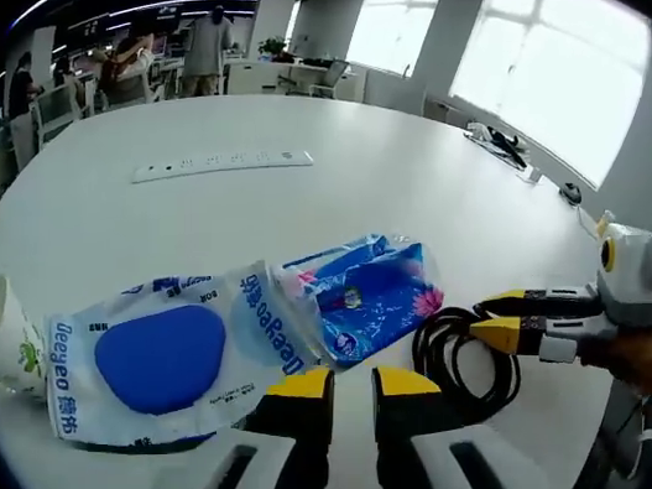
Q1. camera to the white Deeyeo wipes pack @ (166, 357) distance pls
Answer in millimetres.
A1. 142 mm

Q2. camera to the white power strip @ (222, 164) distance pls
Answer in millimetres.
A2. 370 mm

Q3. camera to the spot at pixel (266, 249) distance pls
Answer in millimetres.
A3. 253 mm

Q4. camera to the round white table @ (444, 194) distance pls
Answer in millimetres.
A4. 439 mm

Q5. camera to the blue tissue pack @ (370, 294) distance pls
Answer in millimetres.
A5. 219 mm

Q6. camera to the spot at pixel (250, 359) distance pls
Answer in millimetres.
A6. 159 mm

